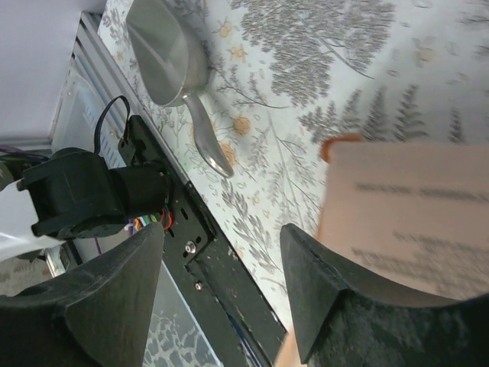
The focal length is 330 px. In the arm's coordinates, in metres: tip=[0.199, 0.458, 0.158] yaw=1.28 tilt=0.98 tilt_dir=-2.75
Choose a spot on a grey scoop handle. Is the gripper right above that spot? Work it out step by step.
Grey scoop handle: pixel (205, 139)
Going straight down, the gripper lands at: (321, 196)
Offset right in the image ≈ -0.122 m
Offset up in the image ≈ 0.034 m
Image right, in the arm's axes = (cos(yaw), sin(yaw)) = (cos(1.28), sin(1.28)) = (0.287, 0.958)
Image up, in the arm's axes = (-sin(yaw), cos(yaw)) = (-0.958, 0.287)
Move = offset right × image right + offset up × image up = -0.122 × (0.287, 0.958) + 0.034 × (-0.958, 0.287) = (-0.068, -0.107) m
Target = tip + move = (0.199, 0.458) + (-0.068, -0.107) = (0.131, 0.351) m
Distance to move = √((-0.068)² + (-0.107)²) = 0.127 m
Lined up (within 0.02 m)? 0.127 ≥ 0.02, so no
